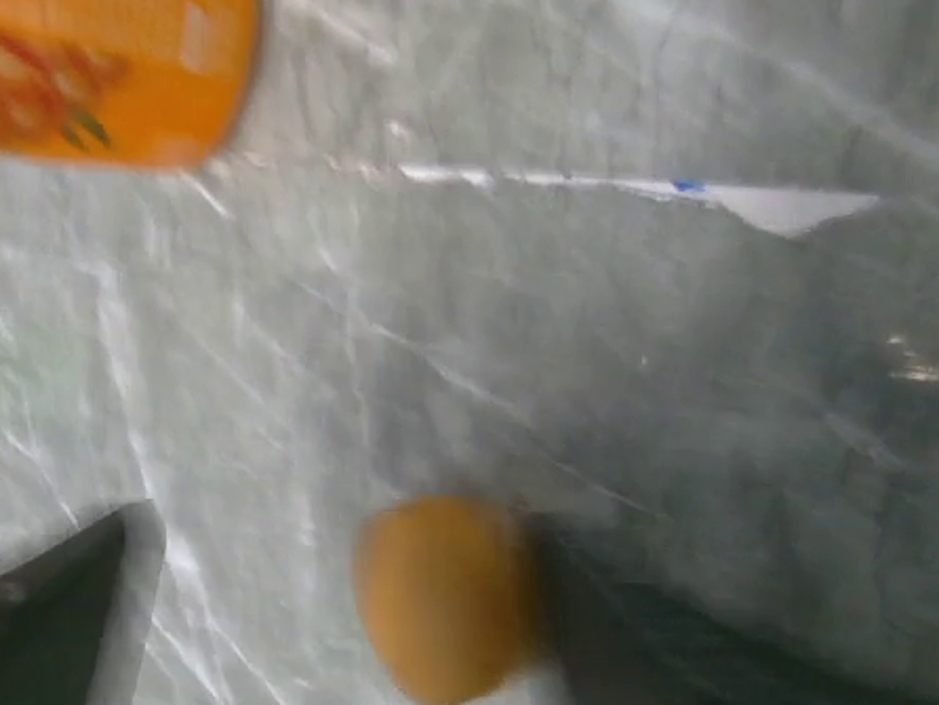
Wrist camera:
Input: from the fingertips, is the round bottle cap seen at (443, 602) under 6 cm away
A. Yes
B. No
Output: A
